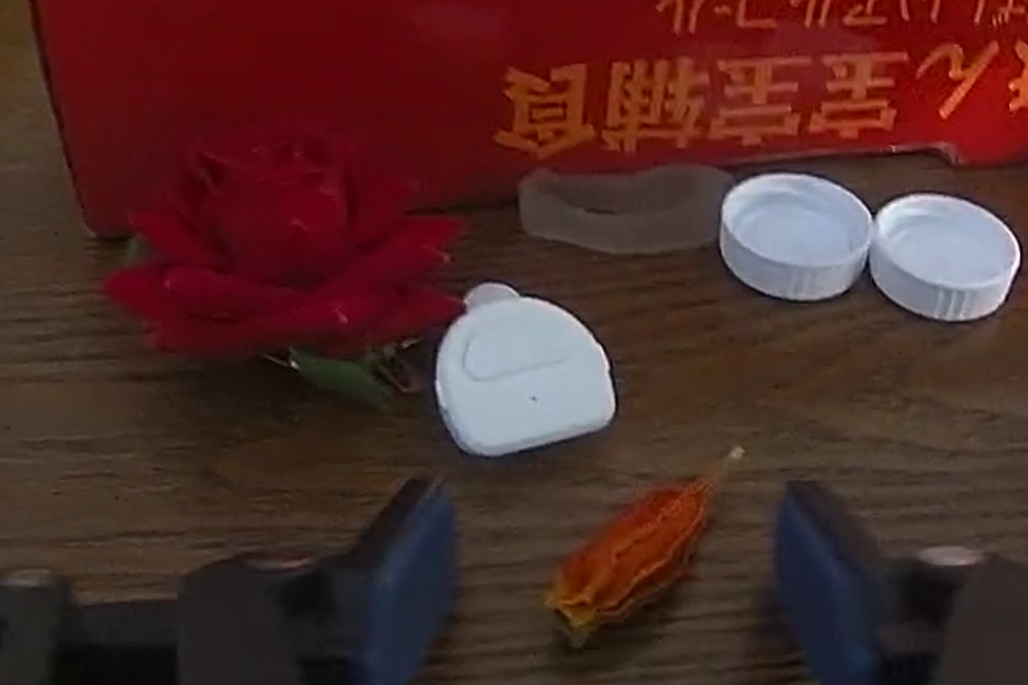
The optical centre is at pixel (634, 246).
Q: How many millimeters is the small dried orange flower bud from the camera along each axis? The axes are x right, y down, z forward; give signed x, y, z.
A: 2, 47, 157
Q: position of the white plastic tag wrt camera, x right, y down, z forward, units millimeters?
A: -14, 26, 183
